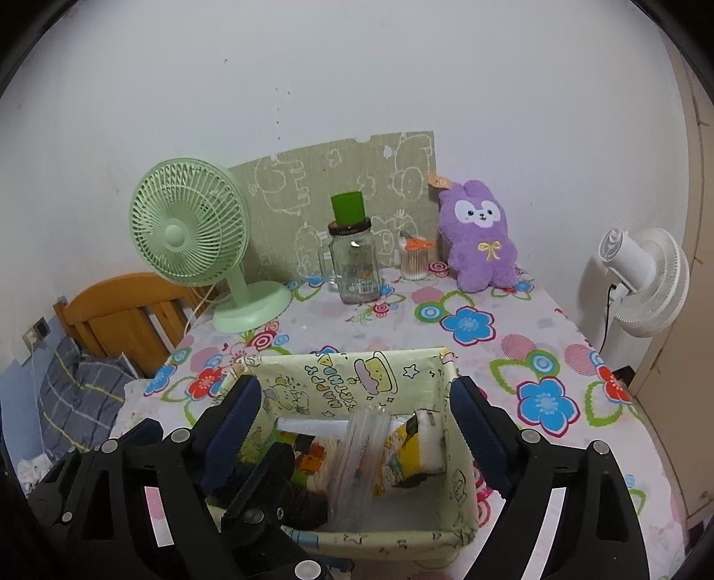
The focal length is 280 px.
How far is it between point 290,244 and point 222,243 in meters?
0.231

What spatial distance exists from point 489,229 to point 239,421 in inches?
18.40

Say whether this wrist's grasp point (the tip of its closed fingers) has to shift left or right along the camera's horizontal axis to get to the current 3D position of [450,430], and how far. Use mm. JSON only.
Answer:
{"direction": "right", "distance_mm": 62}

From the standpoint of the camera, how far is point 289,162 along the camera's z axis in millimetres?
484

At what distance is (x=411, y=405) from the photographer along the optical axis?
0.237 m

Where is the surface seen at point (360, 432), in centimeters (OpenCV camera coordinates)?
(0.5, 10.7, 21.4)

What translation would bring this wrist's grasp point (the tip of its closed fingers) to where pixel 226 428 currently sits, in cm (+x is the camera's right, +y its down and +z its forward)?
(-4.4, 0.5, -5.1)

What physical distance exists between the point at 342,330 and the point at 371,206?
0.266m

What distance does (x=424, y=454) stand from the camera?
0.154m

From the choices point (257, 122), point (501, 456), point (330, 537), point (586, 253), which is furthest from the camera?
point (586, 253)

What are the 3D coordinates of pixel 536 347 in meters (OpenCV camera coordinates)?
(0.244, 0.056, 0.309)

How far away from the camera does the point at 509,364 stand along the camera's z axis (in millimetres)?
297

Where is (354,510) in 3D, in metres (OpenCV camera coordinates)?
(0.000, 0.161, 0.173)

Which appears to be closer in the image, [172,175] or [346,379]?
[346,379]

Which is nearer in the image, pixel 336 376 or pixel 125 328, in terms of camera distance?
pixel 336 376

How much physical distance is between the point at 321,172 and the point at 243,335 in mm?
343

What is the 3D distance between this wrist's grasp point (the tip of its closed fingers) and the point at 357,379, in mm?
105

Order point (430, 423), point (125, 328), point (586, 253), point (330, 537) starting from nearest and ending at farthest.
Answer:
1. point (330, 537)
2. point (430, 423)
3. point (586, 253)
4. point (125, 328)

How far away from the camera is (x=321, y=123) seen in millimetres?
441

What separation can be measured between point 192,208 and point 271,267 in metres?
0.298

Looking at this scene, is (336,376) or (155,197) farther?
(155,197)

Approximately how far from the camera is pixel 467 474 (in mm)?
120

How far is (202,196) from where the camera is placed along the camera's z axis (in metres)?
0.309

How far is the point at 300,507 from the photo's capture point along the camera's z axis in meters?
0.154

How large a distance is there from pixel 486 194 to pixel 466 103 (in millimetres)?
196

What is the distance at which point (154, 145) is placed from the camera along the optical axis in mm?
432

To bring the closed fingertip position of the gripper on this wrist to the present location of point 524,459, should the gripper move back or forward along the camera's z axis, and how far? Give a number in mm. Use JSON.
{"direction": "back", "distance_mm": 68}
